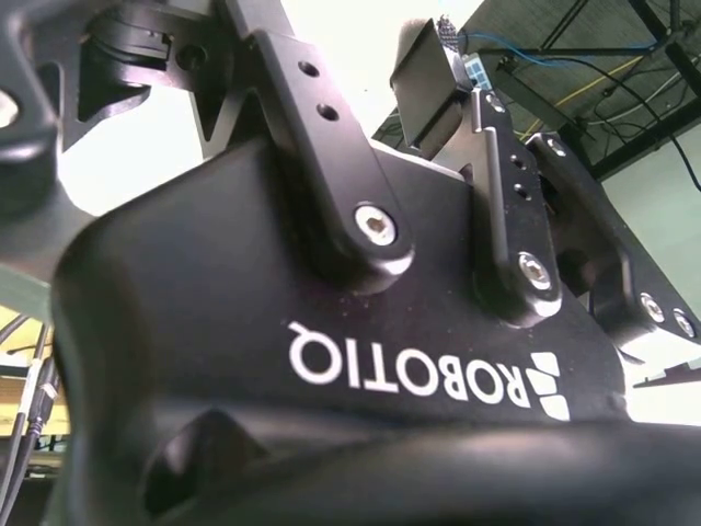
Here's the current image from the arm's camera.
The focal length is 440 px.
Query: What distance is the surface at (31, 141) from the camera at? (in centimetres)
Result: The camera is 6.4 centimetres from the surface at (31, 141).
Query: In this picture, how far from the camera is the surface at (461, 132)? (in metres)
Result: Approximately 0.132 metres.
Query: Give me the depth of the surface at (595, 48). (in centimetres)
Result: The depth is 131.7 centimetres.
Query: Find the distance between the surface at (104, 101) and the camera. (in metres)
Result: 0.118 metres, roughly.
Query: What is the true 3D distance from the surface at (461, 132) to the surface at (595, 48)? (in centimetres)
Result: Just about 151.8 centimetres.
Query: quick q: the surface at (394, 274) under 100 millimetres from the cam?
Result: Yes.
